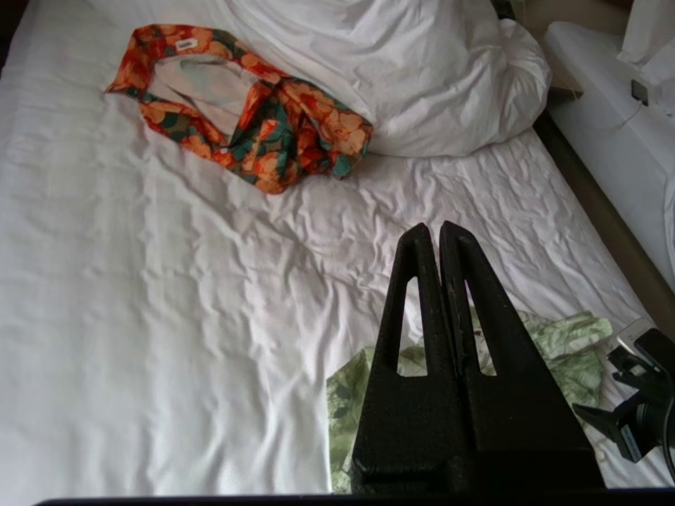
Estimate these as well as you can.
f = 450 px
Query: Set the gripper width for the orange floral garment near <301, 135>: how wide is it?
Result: 198 millimetres.
